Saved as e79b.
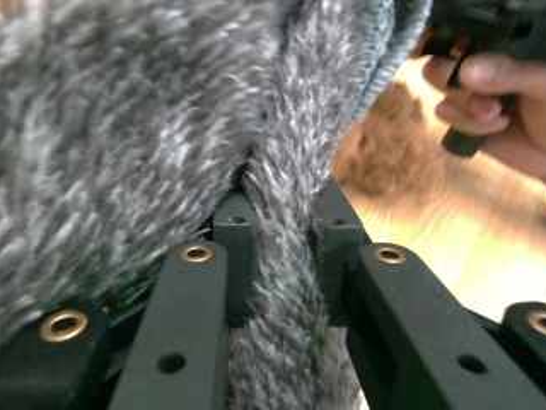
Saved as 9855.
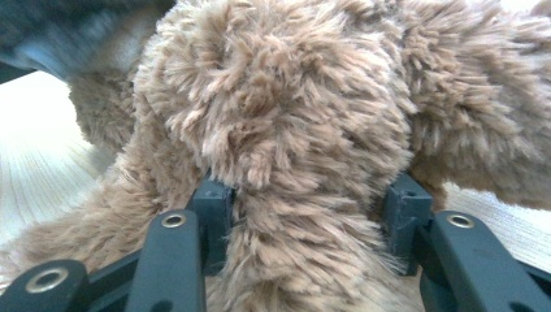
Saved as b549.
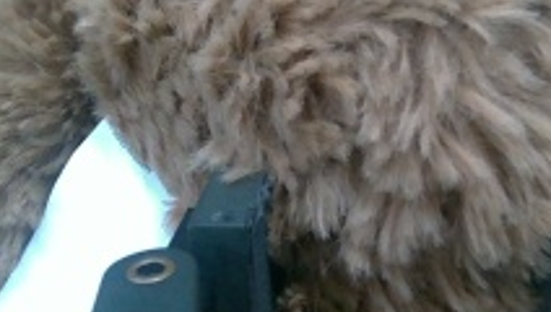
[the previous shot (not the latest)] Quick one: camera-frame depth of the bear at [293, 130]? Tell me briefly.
It's 0.076 meters away.
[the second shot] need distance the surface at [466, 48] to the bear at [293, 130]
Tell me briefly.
It's about 0.054 meters.
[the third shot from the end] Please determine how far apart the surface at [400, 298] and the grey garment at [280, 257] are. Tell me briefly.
Around 0.031 meters.
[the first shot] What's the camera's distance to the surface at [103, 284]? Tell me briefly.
I'd say 0.070 meters.
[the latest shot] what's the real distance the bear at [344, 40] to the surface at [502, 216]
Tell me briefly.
About 0.032 meters apart.
